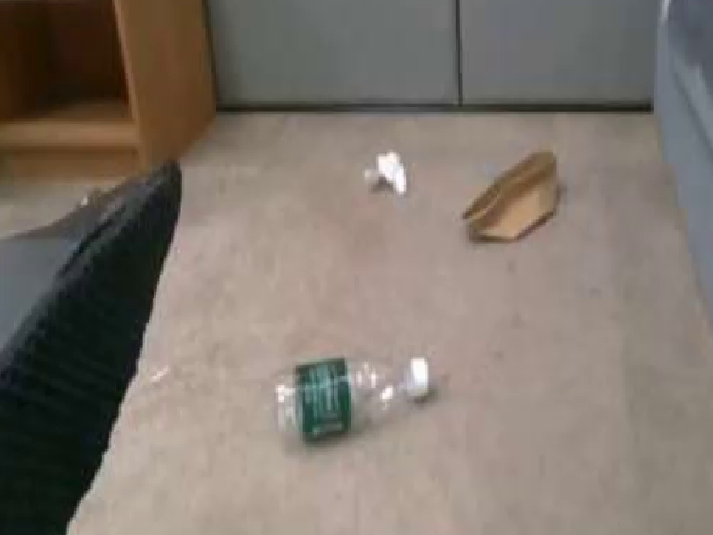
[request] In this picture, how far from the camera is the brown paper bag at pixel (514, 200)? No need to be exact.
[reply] ~4 ft
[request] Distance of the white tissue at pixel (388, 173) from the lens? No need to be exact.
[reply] ~4 ft
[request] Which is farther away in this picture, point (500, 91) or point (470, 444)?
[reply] point (500, 91)
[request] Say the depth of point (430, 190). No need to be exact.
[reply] ~4 ft
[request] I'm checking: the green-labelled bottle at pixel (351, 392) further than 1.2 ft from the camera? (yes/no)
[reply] yes
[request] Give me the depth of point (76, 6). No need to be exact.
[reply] ~5 ft
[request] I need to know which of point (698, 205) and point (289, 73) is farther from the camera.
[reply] point (289, 73)
